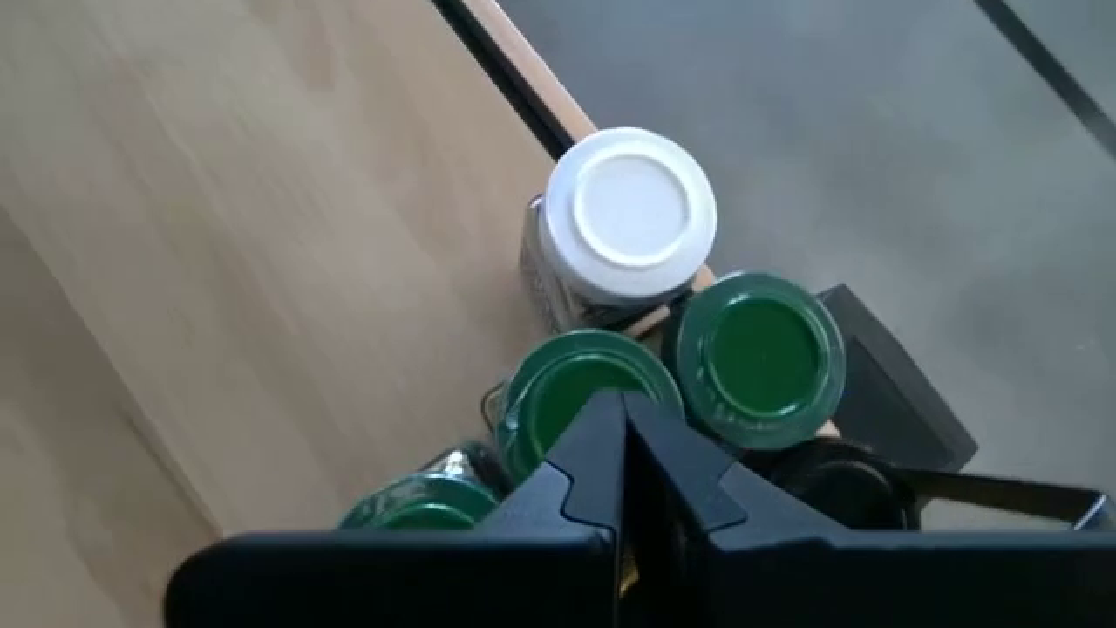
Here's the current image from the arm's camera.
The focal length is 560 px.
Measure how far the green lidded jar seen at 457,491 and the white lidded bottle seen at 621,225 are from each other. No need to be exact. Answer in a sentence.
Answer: It's about 7 cm.
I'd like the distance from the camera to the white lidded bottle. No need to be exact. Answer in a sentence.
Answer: I'd estimate 14 cm.
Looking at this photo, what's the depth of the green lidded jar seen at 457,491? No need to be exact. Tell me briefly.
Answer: Looks like 12 cm.
